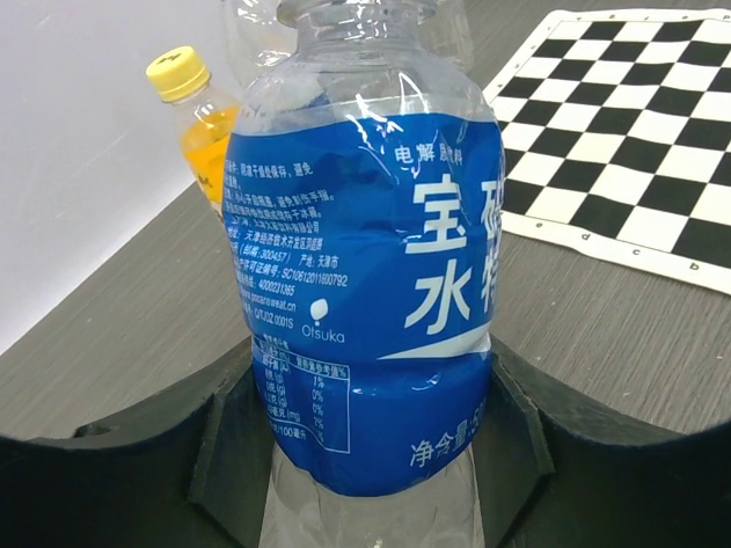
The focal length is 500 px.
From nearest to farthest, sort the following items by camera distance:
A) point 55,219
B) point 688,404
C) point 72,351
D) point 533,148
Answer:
1. point 688,404
2. point 533,148
3. point 72,351
4. point 55,219

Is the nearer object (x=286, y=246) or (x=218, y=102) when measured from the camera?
(x=286, y=246)

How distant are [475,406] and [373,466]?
0.079 feet

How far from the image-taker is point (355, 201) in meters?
0.082

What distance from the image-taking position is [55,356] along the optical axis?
0.513 metres

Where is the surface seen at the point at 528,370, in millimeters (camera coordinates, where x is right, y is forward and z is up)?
(34, 103, -20)

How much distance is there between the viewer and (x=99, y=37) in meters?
0.543

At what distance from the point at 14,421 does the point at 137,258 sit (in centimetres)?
19.8

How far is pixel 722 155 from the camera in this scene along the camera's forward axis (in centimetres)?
37.3

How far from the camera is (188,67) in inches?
10.79

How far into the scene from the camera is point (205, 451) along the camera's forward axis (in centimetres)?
8.2

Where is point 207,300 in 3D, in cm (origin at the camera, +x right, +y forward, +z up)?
(-15.0, 48.2, -2.5)

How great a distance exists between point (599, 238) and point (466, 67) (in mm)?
299

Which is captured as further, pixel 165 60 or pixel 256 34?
pixel 256 34

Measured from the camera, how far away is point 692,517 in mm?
44

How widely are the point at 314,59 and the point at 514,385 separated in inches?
2.84

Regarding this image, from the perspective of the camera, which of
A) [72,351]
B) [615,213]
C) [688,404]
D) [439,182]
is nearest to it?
[439,182]

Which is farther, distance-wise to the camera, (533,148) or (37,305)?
(37,305)

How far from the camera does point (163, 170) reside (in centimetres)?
63.3

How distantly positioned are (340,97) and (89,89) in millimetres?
579

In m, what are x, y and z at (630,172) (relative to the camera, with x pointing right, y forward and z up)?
(0.214, 0.395, 0.082)

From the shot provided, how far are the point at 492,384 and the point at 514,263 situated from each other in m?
0.291

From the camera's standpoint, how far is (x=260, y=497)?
0.390 feet
